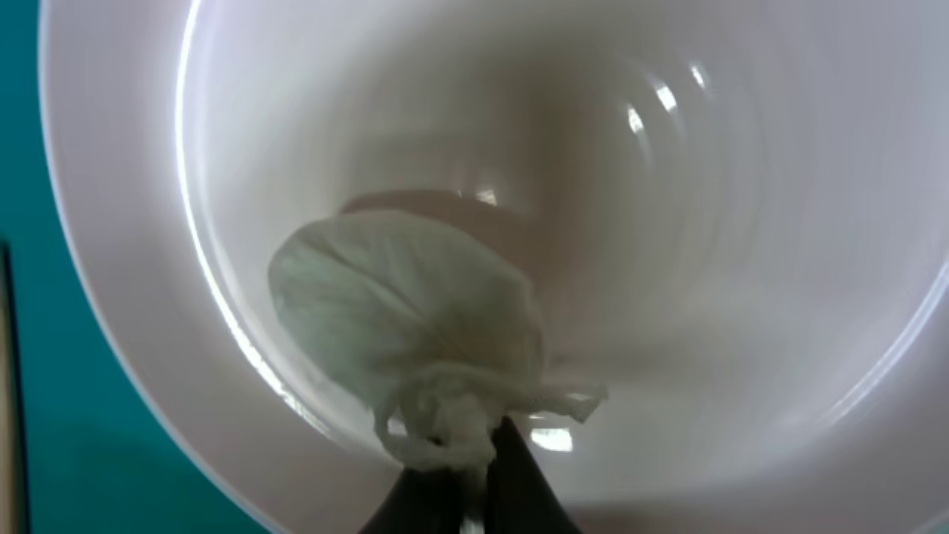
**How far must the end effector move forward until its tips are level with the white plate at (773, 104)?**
22mm.

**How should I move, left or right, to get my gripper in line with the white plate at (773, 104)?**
Right.

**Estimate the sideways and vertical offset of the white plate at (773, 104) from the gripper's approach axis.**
57mm right / 61mm up.

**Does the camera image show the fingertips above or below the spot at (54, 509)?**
Above.

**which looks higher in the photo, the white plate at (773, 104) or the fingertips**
The white plate at (773, 104).

